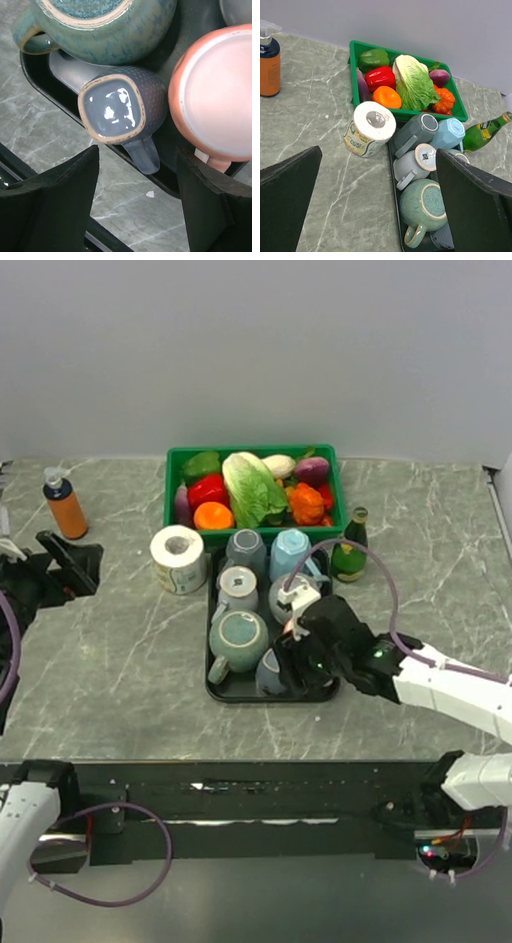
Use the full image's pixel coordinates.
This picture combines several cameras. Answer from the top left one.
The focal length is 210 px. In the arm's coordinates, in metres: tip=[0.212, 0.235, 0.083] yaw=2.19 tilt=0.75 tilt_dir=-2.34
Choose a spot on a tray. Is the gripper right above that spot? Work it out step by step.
Tray: at (39, 78)
Going straight down, the gripper lands at: (136, 150)
Offset right in the image ~ -0.113 m
Offset up in the image ~ 0.057 m
Image right, in the arm's axes = (cos(yaw), sin(yaw)) = (cos(2.19), sin(2.19)) = (-0.580, 0.814)
Image up, in the arm's axes = (-sin(yaw), cos(yaw)) = (-0.814, -0.580)
Move = offset right * image right + offset up * image up = -0.113 * (-0.580, 0.814) + 0.057 * (-0.814, -0.580) = (0.019, -0.125) m
New position = tip + move = (0.212, 0.235) + (0.019, -0.125) = (0.231, 0.110) m
Length of the move = sqrt(0.019**2 + (-0.125)**2) = 0.126 m
Lined up (within 0.02 m)? 0.126 >= 0.02, so no
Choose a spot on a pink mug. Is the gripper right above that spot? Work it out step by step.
Pink mug: at (242, 89)
Going straight down, the gripper lands at: (136, 150)
Offset right in the image ~ 0.065 m
Offset up in the image ~ 0.043 m
Image right, in the arm's axes = (cos(yaw), sin(yaw)) = (cos(2.19), sin(2.19)) = (-0.580, 0.814)
Image up, in the arm's axes = (-sin(yaw), cos(yaw)) = (-0.814, -0.580)
Move = offset right * image right + offset up * image up = 0.065 * (-0.580, 0.814) + 0.043 * (-0.814, -0.580) = (-0.073, 0.028) m
New position = tip + move = (0.212, 0.235) + (-0.073, 0.028) = (0.139, 0.263) m
Length of the move = sqrt((-0.073)**2 + 0.028**2) = 0.078 m
Lined up (within 0.02 m)? 0.078 >= 0.02, so no
